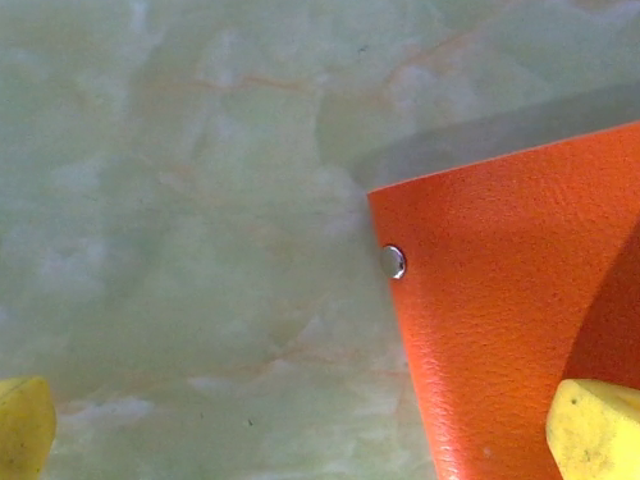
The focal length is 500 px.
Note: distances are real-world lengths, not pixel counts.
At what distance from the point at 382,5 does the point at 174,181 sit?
0.057 metres

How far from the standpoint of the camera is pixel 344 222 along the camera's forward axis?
0.343 feet

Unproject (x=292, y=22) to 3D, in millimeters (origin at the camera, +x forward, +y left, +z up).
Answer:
(104, 6, 46)

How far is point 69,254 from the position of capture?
101mm

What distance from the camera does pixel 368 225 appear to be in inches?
4.13

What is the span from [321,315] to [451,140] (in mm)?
45

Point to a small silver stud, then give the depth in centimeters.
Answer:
[394,259], 9.5 centimeters

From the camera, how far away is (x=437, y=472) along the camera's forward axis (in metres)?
0.100

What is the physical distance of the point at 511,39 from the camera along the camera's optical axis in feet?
0.350

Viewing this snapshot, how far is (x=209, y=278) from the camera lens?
10.3 centimetres

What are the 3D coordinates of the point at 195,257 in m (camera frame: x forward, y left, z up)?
(0.103, 0.026, -0.004)

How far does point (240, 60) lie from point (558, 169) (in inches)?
2.60

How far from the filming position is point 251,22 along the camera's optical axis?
0.339ft

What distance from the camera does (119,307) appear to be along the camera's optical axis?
0.334 ft
